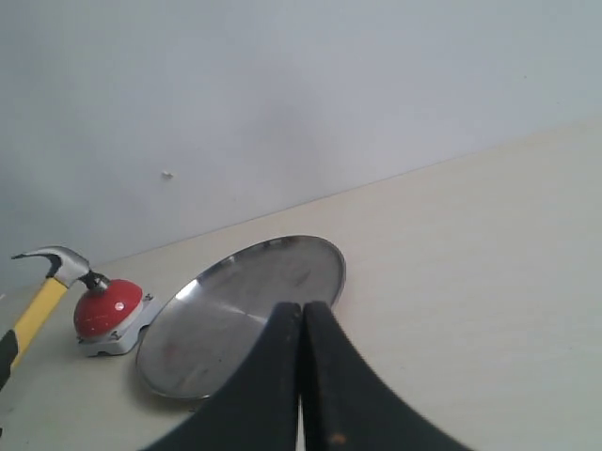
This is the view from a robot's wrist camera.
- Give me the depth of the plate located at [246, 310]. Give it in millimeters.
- 541 mm
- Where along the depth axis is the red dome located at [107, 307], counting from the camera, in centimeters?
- 58.4 cm
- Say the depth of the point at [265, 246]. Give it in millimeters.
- 631 mm
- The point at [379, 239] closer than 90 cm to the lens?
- Yes
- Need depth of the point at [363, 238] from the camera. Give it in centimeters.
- 57.8 cm
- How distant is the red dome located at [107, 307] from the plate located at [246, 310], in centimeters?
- 18.3 cm
